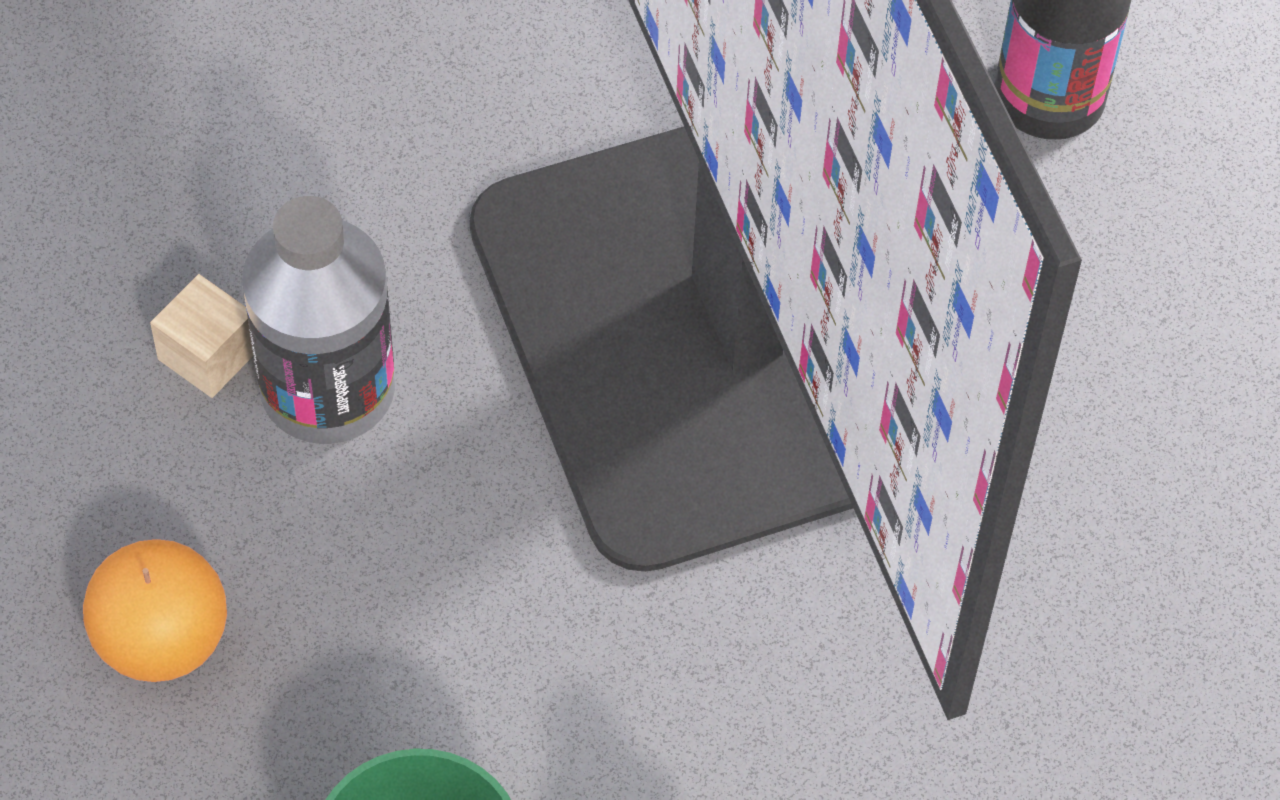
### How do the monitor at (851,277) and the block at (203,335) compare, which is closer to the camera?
monitor

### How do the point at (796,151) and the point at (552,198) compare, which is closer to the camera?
point at (796,151)

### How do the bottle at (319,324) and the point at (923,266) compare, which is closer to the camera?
point at (923,266)

